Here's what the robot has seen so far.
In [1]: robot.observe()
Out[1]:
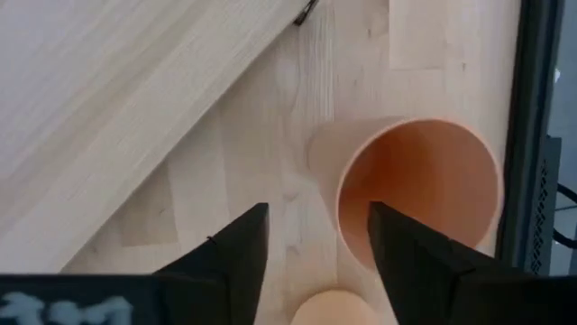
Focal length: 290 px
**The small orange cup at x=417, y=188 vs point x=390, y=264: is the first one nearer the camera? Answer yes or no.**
no

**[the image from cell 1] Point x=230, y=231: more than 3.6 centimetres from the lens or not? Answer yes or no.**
yes

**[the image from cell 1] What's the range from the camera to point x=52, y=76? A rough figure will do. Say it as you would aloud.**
eighteen centimetres

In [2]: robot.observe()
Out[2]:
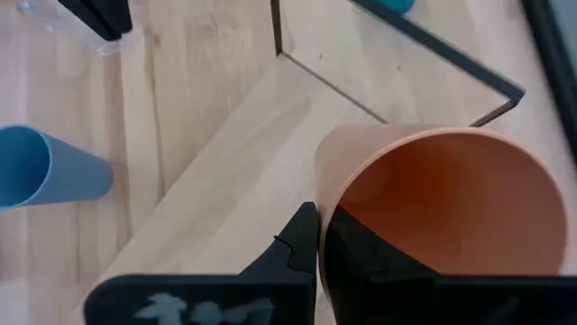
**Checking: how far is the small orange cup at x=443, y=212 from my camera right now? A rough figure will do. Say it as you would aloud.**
fourteen centimetres

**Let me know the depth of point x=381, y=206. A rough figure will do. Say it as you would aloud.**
seventeen centimetres

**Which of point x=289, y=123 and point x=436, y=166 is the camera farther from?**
point x=289, y=123

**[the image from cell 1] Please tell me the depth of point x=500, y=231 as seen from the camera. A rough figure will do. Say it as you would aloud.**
twenty-seven centimetres

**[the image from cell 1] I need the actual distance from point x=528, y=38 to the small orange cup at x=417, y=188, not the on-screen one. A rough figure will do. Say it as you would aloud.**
seventeen centimetres

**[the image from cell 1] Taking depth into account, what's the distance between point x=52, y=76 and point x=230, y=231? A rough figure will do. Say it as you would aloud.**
eighteen centimetres

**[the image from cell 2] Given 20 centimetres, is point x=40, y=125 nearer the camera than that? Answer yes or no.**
no

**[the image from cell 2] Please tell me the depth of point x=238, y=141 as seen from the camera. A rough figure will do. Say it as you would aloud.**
thirty-two centimetres

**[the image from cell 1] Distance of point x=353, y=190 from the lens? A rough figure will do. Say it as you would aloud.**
twenty-five centimetres

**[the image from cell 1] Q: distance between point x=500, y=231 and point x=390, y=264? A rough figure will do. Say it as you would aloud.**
twenty-five centimetres

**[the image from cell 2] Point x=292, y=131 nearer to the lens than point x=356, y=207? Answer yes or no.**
no

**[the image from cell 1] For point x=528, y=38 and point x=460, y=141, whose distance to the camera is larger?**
point x=528, y=38

